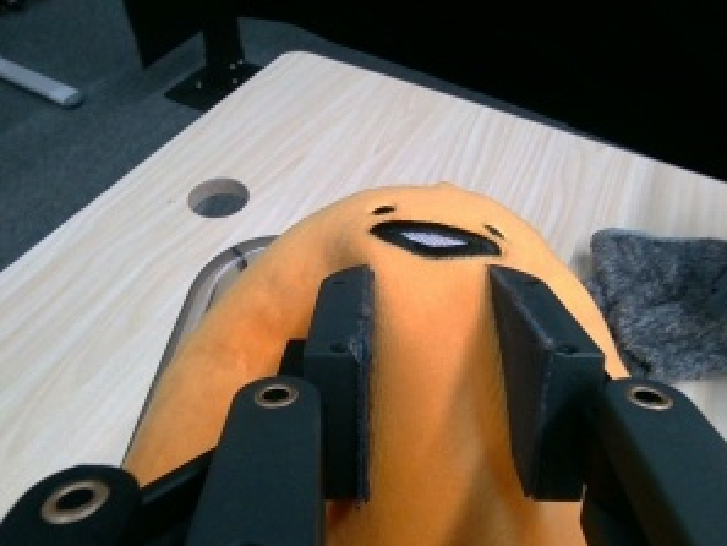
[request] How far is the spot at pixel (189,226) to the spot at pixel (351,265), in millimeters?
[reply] It's about 331 mm.
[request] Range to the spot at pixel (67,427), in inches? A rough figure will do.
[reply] Roughly 12 in.
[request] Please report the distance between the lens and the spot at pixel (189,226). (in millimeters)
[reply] Somewhere near 424 mm.
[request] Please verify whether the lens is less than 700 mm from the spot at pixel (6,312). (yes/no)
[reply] Yes
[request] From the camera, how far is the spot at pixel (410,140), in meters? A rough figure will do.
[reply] 0.51 m.
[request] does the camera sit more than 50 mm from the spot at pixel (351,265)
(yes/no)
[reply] Yes
